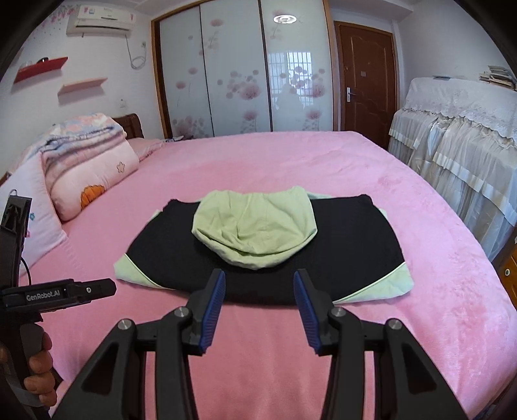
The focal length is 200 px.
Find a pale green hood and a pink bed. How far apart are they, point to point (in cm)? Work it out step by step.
Pale green hood: pixel (255, 226), depth ≈ 39.5 cm
Pink bed: pixel (355, 168), depth ≈ 68.1 cm
Offset in the image plane ≈ 44.0 cm
Depth offset = 68.1 - 39.5 = 28.6 cm
Total distance = √(offset in the image plane² + depth offset²) = √(44.0² + 28.6²) = 52.5 cm
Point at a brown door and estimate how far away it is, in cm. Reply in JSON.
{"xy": [365, 84], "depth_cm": 196.0}
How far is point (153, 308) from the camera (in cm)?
27.0
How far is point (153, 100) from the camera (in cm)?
184.5
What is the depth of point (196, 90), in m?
1.90
